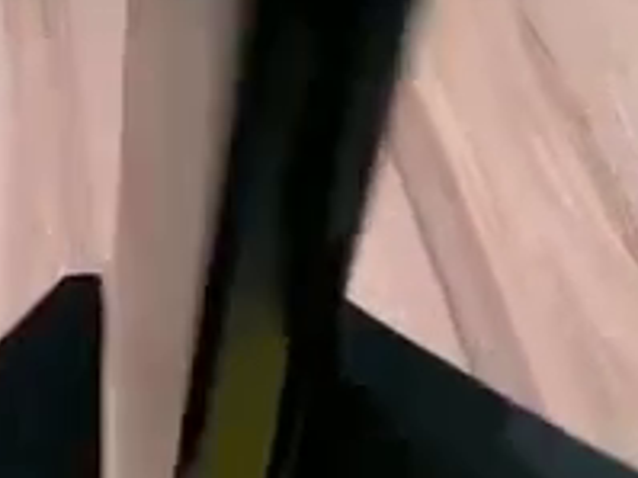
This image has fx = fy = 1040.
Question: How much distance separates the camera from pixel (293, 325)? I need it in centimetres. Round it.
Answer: Its depth is about 8 cm.

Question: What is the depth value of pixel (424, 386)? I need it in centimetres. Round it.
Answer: Close to 8 cm.

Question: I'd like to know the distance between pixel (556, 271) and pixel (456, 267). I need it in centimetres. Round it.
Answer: My estimate is 3 cm.

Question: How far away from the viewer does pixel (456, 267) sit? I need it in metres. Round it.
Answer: Roughly 0.35 m from the viewpoint.

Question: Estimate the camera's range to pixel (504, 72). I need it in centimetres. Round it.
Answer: 40 cm.

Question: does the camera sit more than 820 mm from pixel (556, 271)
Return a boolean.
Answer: false

